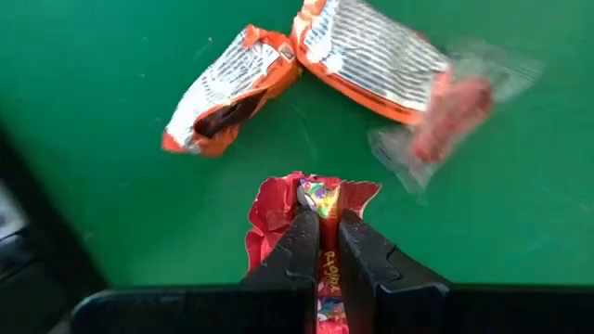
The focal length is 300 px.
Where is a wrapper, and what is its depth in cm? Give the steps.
Pixel: (254, 70)
Edges: (172, 152), (287, 37)
Size in pixels = √((287 − 172)² + (152 − 37)²) = 163 px
Real size ≈ 7.5 cm
Depth = focal length × real size / size in pixels = 300 × 7.5 / 163 = 13.8 cm
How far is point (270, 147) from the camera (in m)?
0.159
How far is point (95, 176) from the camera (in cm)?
16.9
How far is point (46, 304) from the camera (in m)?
0.159
